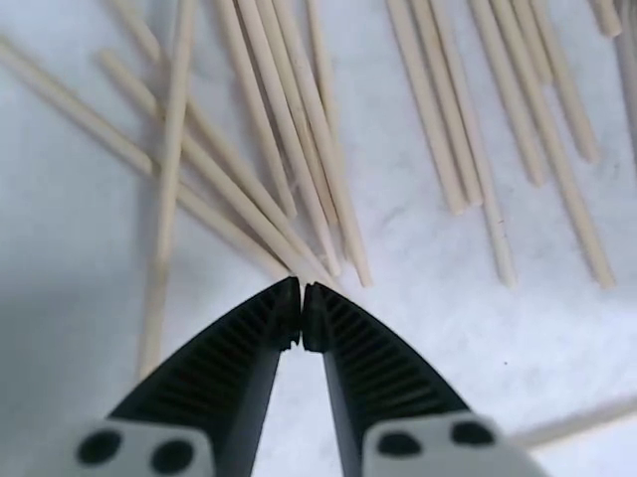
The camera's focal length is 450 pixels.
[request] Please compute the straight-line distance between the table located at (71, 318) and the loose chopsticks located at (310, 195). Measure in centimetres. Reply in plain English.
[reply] Straight line: 8.9 cm.
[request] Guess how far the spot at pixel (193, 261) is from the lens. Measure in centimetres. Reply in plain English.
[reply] I'd estimate 15.5 cm.
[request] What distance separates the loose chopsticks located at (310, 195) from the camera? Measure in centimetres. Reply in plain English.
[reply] About 16.1 cm from the camera.
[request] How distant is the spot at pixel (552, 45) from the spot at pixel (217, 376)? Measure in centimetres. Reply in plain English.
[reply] I'd say 17.8 cm.
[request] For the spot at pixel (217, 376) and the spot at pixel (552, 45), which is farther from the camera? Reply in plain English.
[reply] The spot at pixel (552, 45) is more distant.
